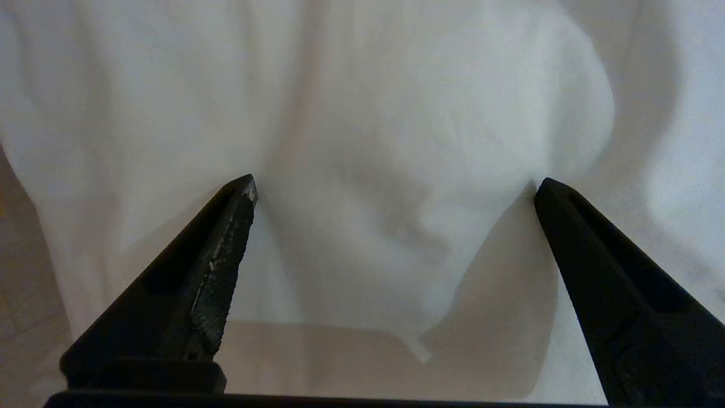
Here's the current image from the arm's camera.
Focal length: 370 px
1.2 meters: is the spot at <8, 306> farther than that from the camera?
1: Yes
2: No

2

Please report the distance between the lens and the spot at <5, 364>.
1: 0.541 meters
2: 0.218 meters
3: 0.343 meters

1

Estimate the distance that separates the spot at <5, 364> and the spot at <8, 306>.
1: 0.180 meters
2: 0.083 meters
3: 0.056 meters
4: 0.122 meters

2

